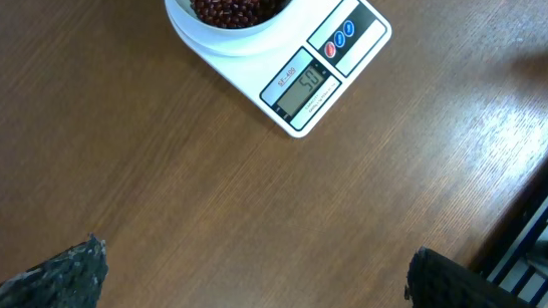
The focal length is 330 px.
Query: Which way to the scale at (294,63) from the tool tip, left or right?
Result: right
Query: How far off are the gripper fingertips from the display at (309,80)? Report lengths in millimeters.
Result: approx. 259mm
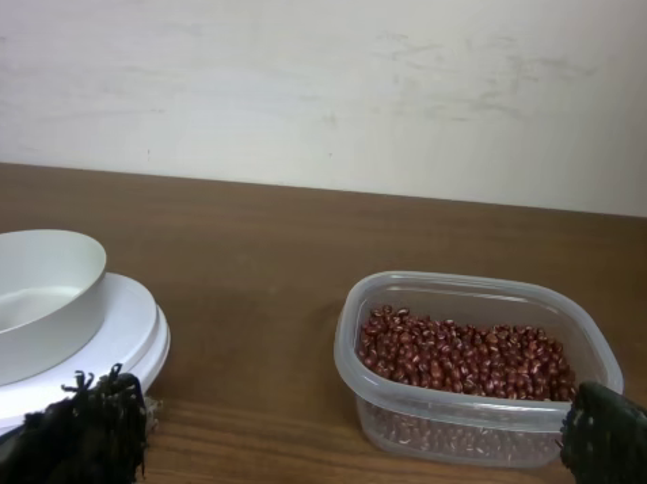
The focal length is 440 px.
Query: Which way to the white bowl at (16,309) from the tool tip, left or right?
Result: left
